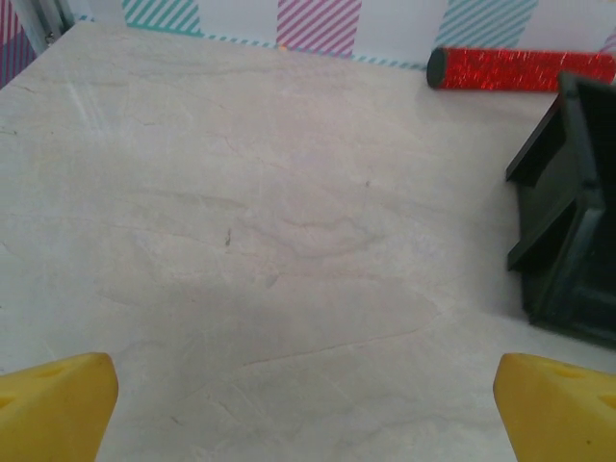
**Of the surface at (307,90) and the black bin at (568,220), is the latter farther from the camera? (yes/no)**
No

**What's the depth of the surface at (289,190) in this frame? Answer in m.**
0.28 m

**What is the distance between the camera and the surface at (553,247)? Answer in m.**
0.21 m

**Which is nearer to the camera, would you say: the surface at (138,439) or the surface at (482,256)?**
The surface at (138,439)

